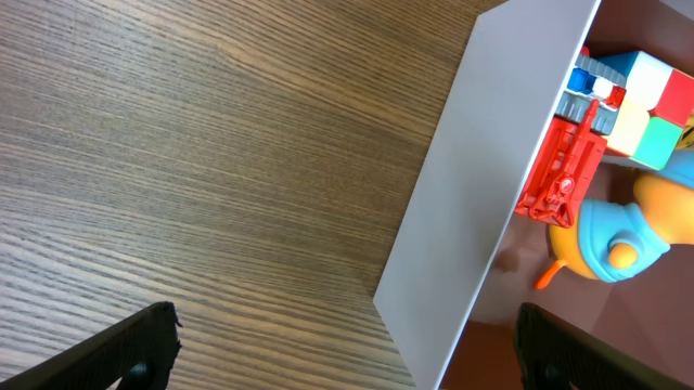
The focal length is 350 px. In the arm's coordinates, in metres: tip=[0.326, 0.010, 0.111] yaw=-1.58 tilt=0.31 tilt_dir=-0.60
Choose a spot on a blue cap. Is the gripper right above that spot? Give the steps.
Blue cap: at (678, 171)
Spot straight below the gripper: (310, 210)
Offset right in the image ≈ 0.197 m
Offset up in the image ≈ 0.030 m
Image right, in the arm's axes = (cos(yaw), sin(yaw)) = (cos(-1.58), sin(-1.58)) = (-0.009, -1.000)
Image up, in the arm's axes = (-sin(yaw), cos(yaw)) = (1.000, -0.009)
Move = offset right × image right + offset up × image up = 0.197 × (-0.009, -1.000) + 0.030 × (1.000, -0.009) = (0.028, -0.197) m
New position = tip + move = (0.326, 0.010) + (0.028, -0.197) = (0.354, -0.187) m
Length of the move = √(0.028² + (-0.197)²) = 0.199 m
Lined up (within 0.02 m)? 0.199 ≥ 0.02, so no
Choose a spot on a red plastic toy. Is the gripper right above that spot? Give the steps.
Red plastic toy: at (572, 150)
Spot straight below the gripper: (310, 210)
Offset right in the image ≈ 0.110 m
Offset up in the image ≈ 0.043 m
Image right, in the arm's axes = (cos(yaw), sin(yaw)) = (cos(-1.58), sin(-1.58)) = (-0.009, -1.000)
Image up, in the arm's axes = (-sin(yaw), cos(yaw)) = (1.000, -0.009)
Move = offset right × image right + offset up × image up = 0.110 × (-0.009, -1.000) + 0.043 × (1.000, -0.009) = (0.042, -0.110) m
New position = tip + move = (0.326, 0.010) + (0.042, -0.110) = (0.368, -0.100) m
Length of the move = √(0.042² + (-0.110)²) = 0.118 m
Lined up (within 0.02 m)? 0.118 ≥ 0.02, so no
